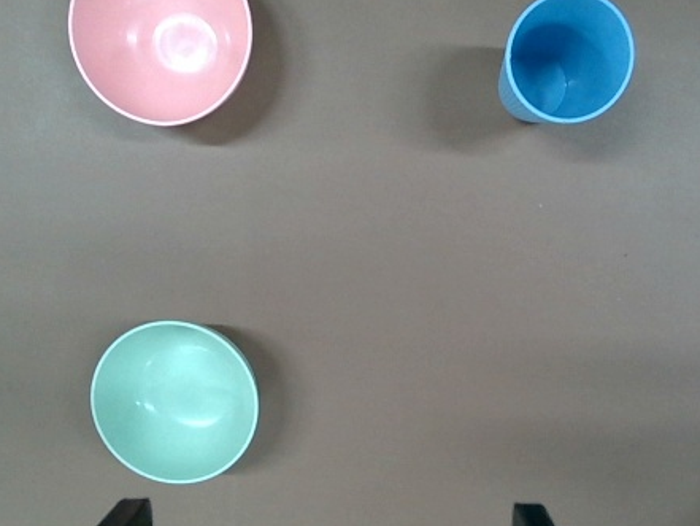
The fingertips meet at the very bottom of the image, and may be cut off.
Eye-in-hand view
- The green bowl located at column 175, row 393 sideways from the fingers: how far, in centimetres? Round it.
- 16 centimeters left
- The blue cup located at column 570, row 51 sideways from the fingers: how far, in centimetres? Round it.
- 16 centimeters right
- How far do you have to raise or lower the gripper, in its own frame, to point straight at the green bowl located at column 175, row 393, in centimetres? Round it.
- 7 centimeters down
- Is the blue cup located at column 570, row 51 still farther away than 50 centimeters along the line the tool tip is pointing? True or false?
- False
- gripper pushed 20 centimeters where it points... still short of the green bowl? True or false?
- True
